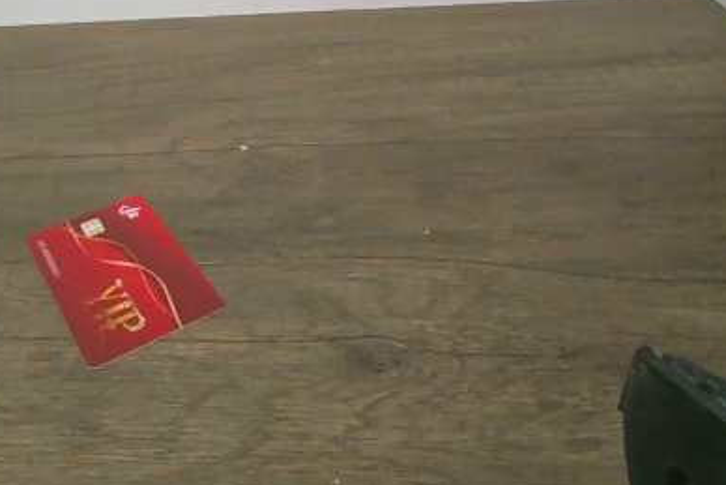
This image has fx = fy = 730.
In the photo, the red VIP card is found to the left of the gripper.
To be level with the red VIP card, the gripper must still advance 16 cm.
